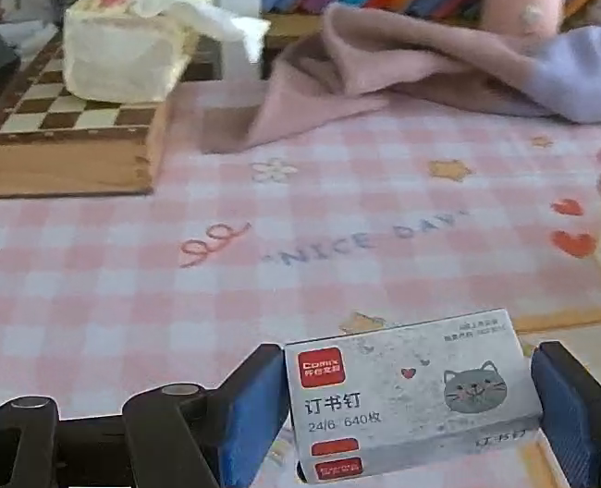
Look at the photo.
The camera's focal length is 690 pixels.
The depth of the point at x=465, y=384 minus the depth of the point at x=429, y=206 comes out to -366 mm.
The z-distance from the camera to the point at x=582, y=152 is 574 mm.
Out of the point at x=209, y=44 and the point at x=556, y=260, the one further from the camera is the point at x=209, y=44.
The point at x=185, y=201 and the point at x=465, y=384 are 390 mm apart.
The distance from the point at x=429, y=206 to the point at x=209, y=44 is 315 mm.
